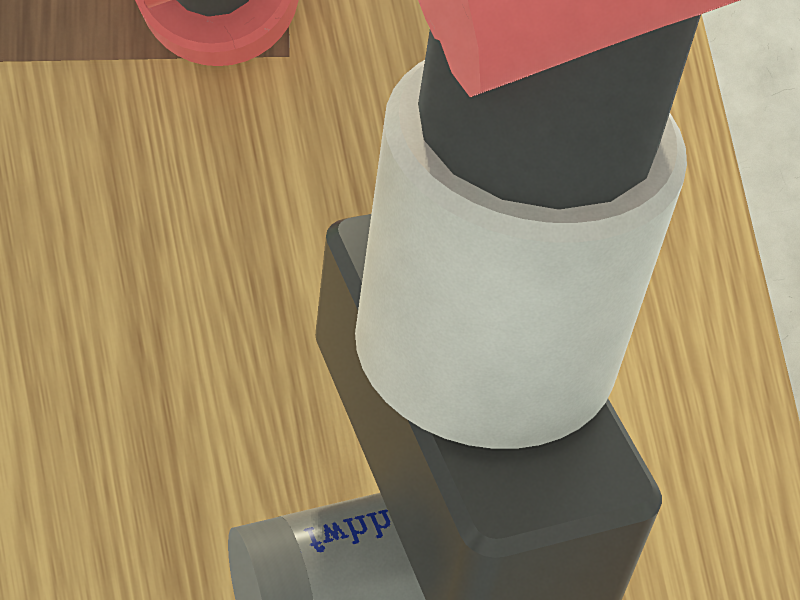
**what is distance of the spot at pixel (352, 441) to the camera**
about 85.6 cm

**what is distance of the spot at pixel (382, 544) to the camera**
about 44.7 cm

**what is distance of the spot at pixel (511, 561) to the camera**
about 36.4 cm

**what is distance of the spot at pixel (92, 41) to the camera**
about 88.7 cm

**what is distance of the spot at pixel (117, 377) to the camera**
about 86.1 cm

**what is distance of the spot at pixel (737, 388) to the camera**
about 86.1 cm

